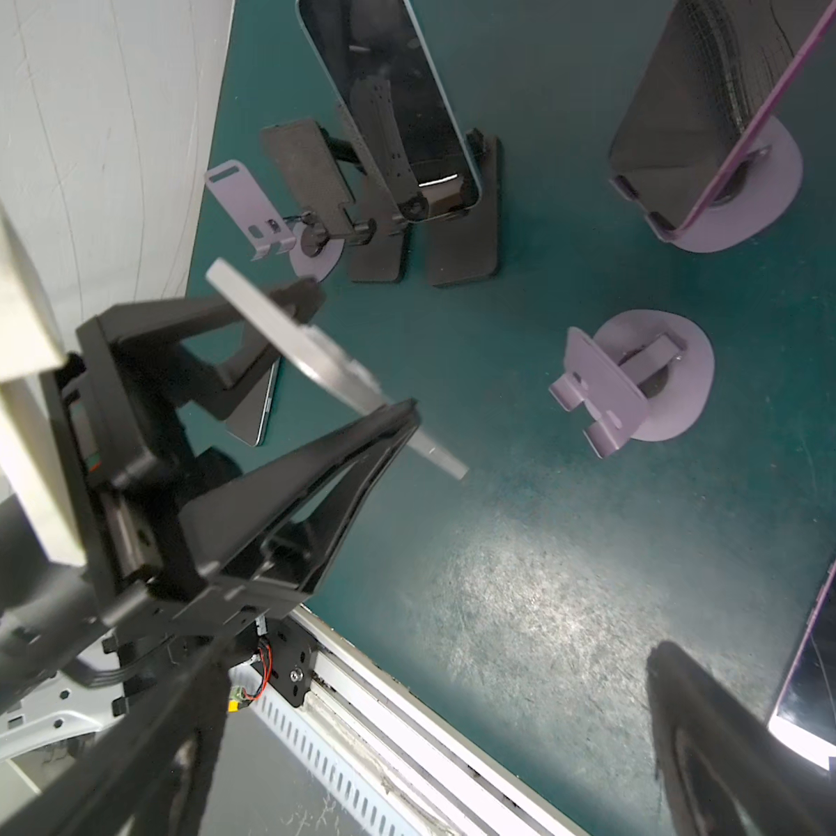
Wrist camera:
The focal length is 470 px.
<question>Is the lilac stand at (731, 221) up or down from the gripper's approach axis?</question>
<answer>up</answer>
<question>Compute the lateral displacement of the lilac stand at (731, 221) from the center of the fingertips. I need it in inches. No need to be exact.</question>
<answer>7 inches to the right</answer>
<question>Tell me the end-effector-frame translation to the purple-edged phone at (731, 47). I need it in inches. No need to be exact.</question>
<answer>5 inches to the right, 5 inches up, 8 inches forward</answer>
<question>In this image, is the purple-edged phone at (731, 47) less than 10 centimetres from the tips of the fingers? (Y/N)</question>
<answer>N</answer>
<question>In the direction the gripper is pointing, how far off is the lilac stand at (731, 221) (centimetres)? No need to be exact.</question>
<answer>roughly 25 centimetres</answer>
